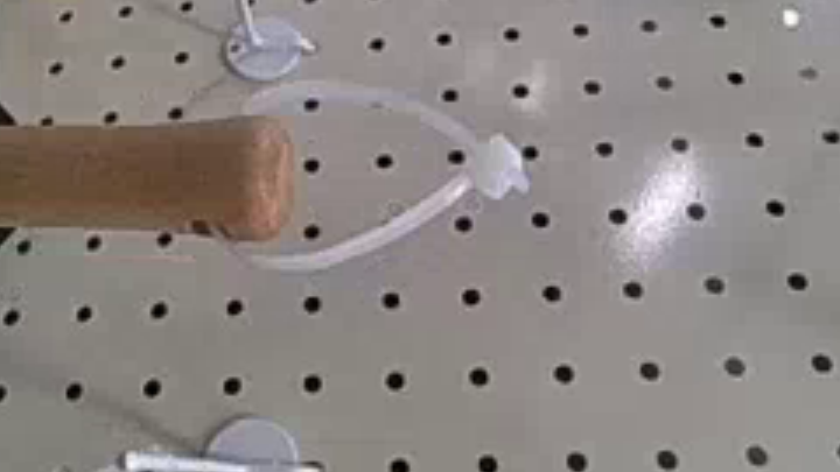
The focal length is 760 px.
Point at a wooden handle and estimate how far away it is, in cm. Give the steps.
Position in the image: (183, 180)
Edge pixels: (21, 127), (21, 225)
Size in pixels = 225 - 127 = 98 px
Physical size ≈ 1.4 cm
Distance from the camera = focal length · physical size / size in pixels = 760 · 1.4 / 98 = 10.9 cm
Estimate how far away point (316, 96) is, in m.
0.32
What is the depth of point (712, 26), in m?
0.32
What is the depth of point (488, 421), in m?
0.26
